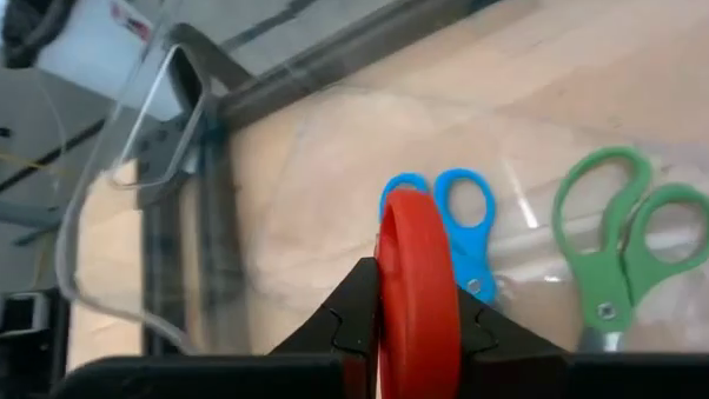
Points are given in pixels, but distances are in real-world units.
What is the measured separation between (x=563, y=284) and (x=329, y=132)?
159 mm

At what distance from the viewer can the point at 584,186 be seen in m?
0.173

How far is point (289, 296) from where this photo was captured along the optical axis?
23.6cm

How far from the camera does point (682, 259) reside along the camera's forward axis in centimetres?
15.0

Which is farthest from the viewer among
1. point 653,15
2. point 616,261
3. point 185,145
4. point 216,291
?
point 185,145

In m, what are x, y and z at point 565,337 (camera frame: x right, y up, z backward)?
(0.091, -0.059, -0.163)

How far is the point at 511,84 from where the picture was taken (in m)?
0.201

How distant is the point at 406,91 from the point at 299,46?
7.9cm

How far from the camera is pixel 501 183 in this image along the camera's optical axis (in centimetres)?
19.2

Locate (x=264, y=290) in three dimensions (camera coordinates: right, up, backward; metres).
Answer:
(-0.058, -0.059, -0.245)

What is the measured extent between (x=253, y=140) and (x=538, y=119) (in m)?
0.187

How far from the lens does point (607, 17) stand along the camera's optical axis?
0.612 feet

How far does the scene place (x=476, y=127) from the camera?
205 mm

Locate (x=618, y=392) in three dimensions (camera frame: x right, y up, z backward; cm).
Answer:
(2.5, -1.8, -3.6)

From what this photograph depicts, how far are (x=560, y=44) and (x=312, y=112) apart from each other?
0.492 feet

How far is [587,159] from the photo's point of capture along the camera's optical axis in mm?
168

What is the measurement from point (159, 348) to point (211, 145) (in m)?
0.141

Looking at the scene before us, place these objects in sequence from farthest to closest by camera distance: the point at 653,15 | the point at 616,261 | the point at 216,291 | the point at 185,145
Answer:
the point at 185,145, the point at 216,291, the point at 653,15, the point at 616,261

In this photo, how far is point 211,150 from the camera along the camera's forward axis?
273 millimetres

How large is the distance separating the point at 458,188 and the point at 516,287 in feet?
0.184

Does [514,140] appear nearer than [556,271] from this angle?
No

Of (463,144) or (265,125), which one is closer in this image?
(463,144)

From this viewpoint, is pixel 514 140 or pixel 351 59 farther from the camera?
pixel 351 59
